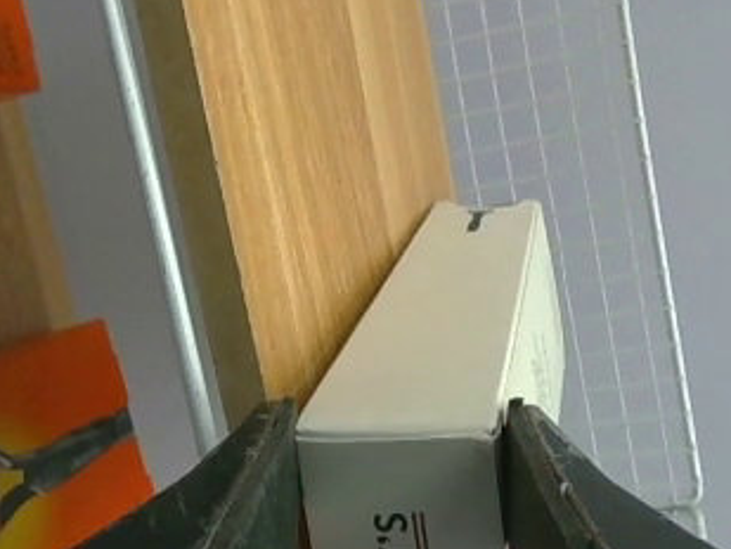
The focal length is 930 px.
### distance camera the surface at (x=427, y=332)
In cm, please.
18.1 cm.

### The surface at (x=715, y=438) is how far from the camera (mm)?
401 mm.

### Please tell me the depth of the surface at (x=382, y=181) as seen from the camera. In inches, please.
9.6 in.

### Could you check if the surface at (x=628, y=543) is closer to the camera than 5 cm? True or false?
False.

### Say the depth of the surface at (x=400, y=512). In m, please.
0.147 m.

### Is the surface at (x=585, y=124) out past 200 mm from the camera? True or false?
True.

